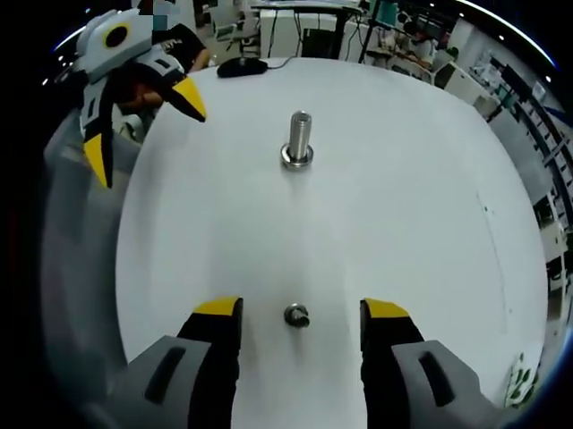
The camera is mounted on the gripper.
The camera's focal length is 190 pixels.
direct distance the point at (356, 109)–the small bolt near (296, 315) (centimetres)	31.3
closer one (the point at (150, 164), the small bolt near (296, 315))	small bolt near (296, 315)
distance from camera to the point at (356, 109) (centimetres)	27.1
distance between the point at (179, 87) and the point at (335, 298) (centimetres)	23.5
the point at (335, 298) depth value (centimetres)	16.0
